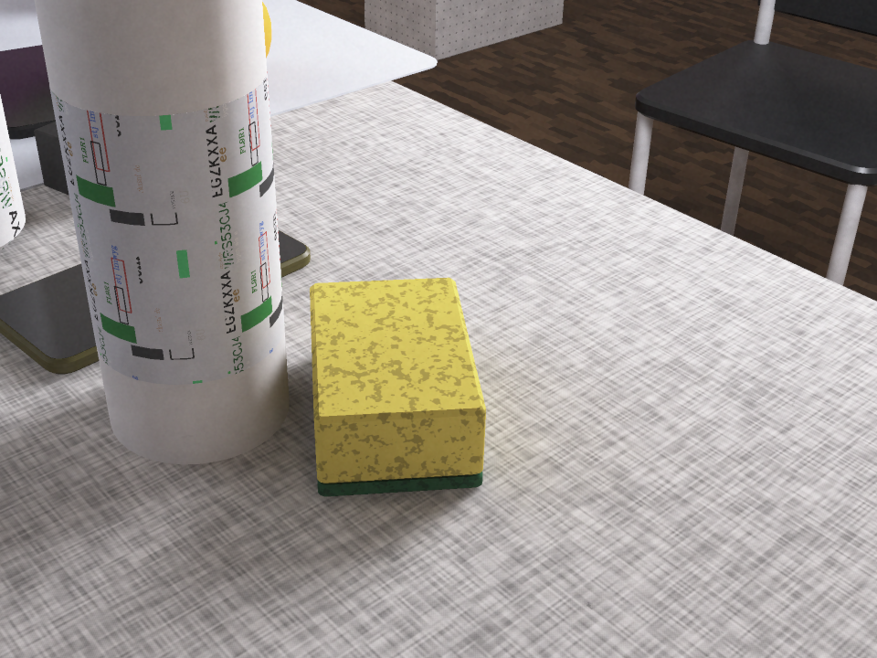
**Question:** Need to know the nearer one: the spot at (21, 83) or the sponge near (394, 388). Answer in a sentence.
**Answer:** The nearer one is the sponge near (394, 388).

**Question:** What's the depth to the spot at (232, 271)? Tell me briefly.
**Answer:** Approximately 41.8 cm.

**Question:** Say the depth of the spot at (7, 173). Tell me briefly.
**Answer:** 58.2 cm or so.

